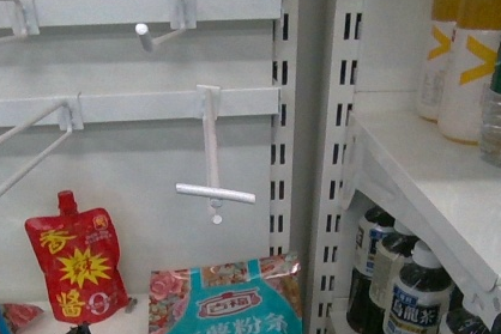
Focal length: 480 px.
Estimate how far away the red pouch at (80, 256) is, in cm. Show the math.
Real size ≈ 9.4 cm
Edges: (42, 269), (118, 244)
Size in pixels = √((118 - 42)² + (269 - 244)²) = 80 px
Distance = focal length × real size / size in pixels = 480 × 9.4 / 80 = 56.4 cm
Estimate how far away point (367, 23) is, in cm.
52.3
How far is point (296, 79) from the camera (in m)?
0.568
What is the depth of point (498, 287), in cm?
27.1
